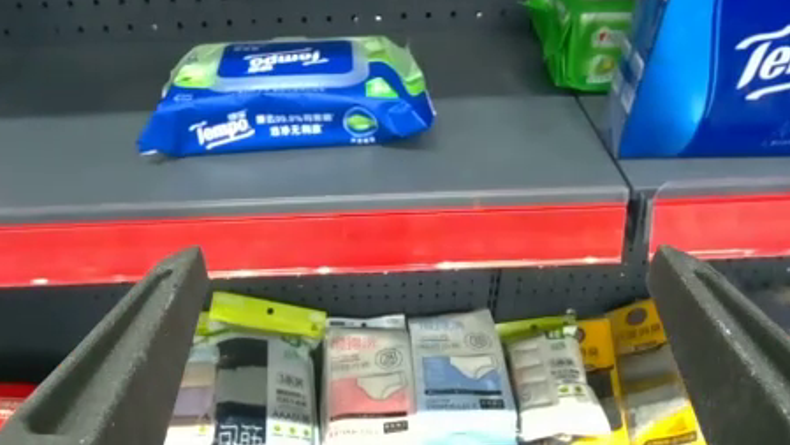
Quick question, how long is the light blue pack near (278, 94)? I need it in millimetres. about 181mm
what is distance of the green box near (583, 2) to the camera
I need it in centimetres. about 43.4cm
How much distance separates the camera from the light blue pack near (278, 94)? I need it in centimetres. about 38.8cm
